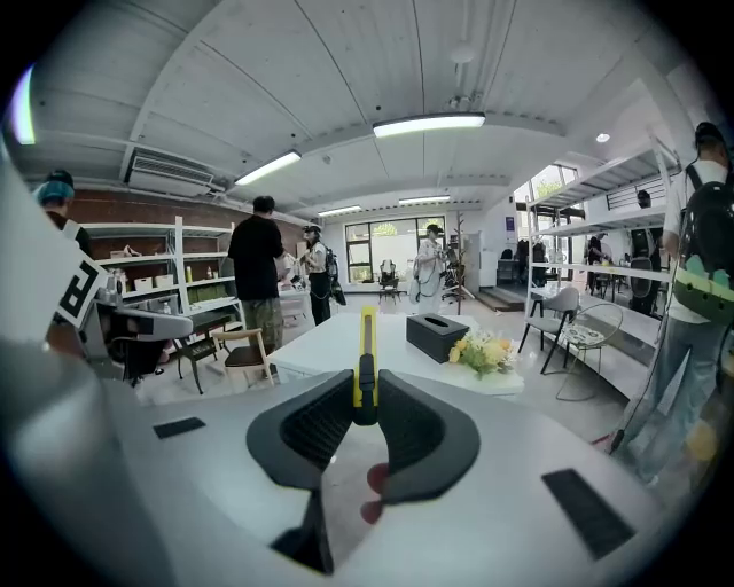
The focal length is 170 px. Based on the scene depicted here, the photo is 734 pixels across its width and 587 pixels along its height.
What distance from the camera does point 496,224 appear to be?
4.484 meters

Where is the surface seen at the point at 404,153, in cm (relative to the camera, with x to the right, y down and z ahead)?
(58.0, -231.6, 241.5)

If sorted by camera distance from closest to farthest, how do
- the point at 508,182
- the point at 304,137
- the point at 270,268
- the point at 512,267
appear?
the point at 270,268, the point at 304,137, the point at 508,182, the point at 512,267

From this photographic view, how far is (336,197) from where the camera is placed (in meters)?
3.957

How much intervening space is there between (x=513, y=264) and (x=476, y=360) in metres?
5.969

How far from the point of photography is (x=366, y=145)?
7.198ft

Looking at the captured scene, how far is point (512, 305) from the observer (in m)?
3.099

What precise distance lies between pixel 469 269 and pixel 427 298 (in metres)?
3.180

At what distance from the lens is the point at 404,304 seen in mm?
4325

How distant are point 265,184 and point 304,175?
879 millimetres

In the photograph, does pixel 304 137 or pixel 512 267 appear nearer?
pixel 304 137

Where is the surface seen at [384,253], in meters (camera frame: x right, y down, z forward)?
(0.466, -1.157, 5.169)

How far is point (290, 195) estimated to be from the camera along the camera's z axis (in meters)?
3.772

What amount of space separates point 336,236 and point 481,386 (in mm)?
5493

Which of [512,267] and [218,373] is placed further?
[512,267]

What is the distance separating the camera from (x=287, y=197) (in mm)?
3895

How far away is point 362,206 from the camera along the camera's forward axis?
487.5cm

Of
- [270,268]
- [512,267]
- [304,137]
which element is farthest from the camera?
[512,267]

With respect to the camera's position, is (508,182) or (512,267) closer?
(508,182)

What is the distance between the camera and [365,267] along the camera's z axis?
5.279m

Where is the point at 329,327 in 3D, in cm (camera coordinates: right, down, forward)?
(-20.4, 18.1, 87.4)

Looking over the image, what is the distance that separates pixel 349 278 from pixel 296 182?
3080 millimetres

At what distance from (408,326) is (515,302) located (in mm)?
3890
